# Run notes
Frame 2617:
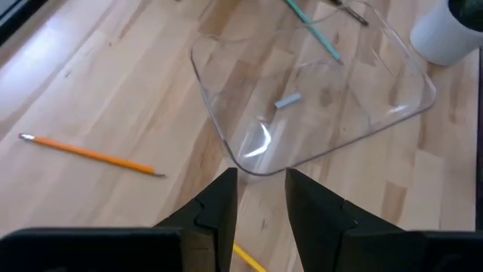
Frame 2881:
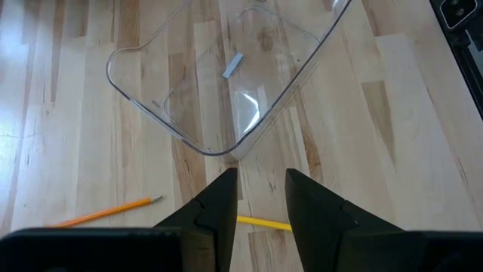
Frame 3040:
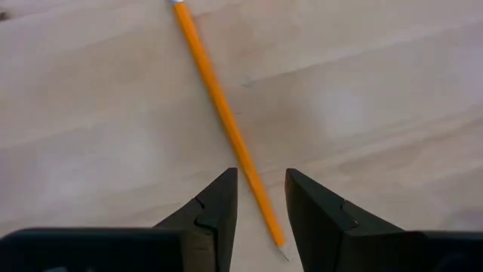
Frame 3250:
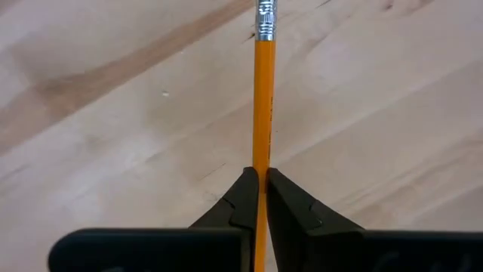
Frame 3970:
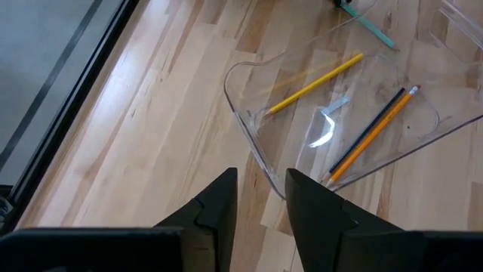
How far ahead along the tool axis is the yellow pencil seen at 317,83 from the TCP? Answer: 10.8 in
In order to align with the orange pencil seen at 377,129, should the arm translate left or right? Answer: Right
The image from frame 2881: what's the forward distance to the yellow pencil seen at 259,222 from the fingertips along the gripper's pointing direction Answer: 5.8 in
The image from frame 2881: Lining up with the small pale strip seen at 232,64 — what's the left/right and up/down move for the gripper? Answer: Left by 1.1 in, up by 1.3 in
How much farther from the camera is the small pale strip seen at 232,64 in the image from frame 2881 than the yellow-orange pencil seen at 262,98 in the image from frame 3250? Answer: 10.9 in
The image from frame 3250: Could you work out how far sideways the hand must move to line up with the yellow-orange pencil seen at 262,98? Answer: Left by 0.1 in
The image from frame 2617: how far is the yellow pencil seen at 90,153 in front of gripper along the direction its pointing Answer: 7.5 in
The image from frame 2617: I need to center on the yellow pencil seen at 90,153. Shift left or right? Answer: Left
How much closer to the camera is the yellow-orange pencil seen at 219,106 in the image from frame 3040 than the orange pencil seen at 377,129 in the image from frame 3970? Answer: 7.2 in
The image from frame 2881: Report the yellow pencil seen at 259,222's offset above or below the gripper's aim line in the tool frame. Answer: Down by 5.6 in
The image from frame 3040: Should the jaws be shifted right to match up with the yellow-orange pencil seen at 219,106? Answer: No
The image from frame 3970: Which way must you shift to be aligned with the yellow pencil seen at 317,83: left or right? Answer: Right
